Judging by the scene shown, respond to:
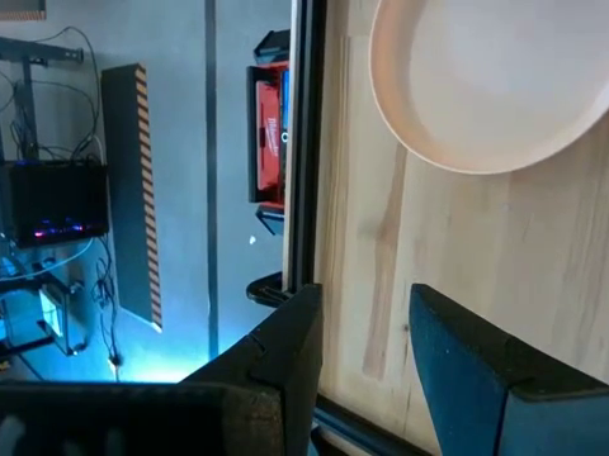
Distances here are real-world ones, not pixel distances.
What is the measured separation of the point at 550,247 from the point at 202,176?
1.885 metres

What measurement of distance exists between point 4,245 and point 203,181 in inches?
54.70

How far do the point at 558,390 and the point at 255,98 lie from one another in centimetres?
107.2

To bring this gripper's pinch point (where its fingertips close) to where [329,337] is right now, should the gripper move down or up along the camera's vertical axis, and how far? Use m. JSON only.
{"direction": "down", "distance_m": 0.098}

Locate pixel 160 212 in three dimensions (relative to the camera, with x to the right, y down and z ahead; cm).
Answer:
(-78.9, -8.7, 232.8)

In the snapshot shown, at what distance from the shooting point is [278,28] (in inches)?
61.45

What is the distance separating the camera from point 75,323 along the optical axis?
3.460 meters

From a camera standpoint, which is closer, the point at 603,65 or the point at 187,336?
the point at 603,65

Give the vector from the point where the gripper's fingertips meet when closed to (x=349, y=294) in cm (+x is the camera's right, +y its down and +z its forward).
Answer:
(2.8, 4.7, 30.5)

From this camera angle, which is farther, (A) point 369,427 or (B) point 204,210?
(B) point 204,210

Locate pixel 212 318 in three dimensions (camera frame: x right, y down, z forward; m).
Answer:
(-0.470, 0.469, 2.156)

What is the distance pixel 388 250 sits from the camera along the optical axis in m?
0.374

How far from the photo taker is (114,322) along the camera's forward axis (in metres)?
2.959

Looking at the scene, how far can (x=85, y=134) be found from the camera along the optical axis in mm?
2795

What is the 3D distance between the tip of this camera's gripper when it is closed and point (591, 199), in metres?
0.236

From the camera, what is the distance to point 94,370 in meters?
3.357

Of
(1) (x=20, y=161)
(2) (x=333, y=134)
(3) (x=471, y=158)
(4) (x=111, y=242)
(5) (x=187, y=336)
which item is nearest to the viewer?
(3) (x=471, y=158)

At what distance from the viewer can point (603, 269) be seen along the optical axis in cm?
26.2

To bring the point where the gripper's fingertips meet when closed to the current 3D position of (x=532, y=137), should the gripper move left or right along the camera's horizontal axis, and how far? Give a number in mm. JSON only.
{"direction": "right", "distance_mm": 144}

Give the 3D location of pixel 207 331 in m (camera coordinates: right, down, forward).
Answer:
(-0.507, 0.545, 2.201)

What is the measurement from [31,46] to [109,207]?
3.451 ft

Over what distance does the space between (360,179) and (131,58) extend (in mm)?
2318

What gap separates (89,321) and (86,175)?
125.4 cm

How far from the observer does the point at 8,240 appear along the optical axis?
245.2 cm

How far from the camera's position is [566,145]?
0.821 ft

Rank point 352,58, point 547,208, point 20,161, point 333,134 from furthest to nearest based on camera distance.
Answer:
point 20,161 > point 333,134 > point 352,58 > point 547,208

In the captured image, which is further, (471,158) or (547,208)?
(471,158)
